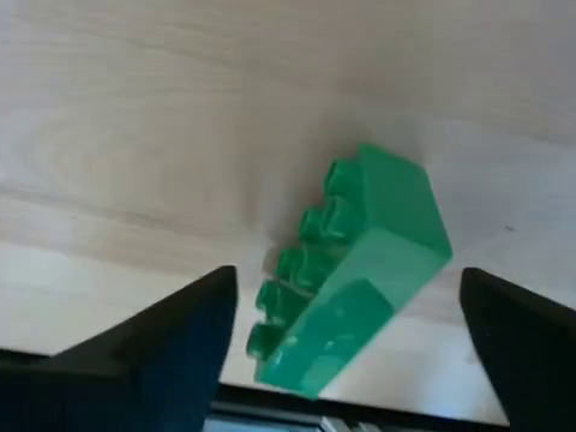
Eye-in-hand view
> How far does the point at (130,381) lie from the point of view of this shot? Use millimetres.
about 57 millimetres
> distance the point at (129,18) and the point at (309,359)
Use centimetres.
about 9.0 centimetres
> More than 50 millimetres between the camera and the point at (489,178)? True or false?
true
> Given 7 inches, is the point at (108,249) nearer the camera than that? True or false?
true
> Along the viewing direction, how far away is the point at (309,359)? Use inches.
about 3.9 inches
